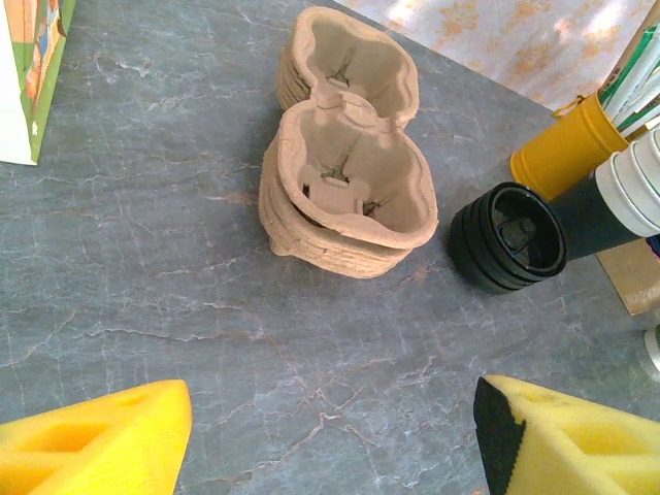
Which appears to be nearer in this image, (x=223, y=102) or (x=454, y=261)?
(x=223, y=102)

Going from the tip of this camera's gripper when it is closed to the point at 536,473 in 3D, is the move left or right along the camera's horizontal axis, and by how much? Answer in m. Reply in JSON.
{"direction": "right", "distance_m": 0.034}

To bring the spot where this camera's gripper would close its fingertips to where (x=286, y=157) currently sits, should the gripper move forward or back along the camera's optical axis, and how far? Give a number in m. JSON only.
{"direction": "forward", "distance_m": 0.136}

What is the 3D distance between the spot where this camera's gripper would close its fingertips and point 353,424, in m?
0.191

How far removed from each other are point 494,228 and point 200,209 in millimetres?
228

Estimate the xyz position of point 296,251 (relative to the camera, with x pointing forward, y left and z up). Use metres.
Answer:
(0.244, 0.017, -0.002)

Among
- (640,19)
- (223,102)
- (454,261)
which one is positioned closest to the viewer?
(223,102)

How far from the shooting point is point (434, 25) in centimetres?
54.3

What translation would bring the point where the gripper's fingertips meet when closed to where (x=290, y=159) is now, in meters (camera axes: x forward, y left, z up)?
(0.137, 0.021, 0.085)

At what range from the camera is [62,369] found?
0.206 m

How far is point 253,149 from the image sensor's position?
12.80 inches

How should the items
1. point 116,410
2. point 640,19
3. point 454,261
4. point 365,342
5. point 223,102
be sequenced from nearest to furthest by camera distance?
point 116,410 < point 365,342 < point 223,102 < point 454,261 < point 640,19

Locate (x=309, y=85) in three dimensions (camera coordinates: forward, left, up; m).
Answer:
(0.275, 0.010, 0.111)

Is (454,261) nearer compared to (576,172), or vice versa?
(454,261)

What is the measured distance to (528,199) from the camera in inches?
14.33

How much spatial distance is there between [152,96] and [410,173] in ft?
0.655

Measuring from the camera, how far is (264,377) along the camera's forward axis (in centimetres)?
25.2

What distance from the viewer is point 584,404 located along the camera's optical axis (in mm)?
74

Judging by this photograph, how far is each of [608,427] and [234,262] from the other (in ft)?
0.773

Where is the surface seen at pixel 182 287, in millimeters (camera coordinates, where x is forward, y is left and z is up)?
(252, 89, -24)

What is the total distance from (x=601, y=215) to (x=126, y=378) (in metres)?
0.413

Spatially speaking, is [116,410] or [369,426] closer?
[116,410]

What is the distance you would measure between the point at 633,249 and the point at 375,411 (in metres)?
0.400

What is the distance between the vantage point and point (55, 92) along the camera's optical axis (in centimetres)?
26.7

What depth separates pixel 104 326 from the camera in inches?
8.77

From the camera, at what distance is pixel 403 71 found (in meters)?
0.330

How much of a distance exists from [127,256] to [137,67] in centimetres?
15.7
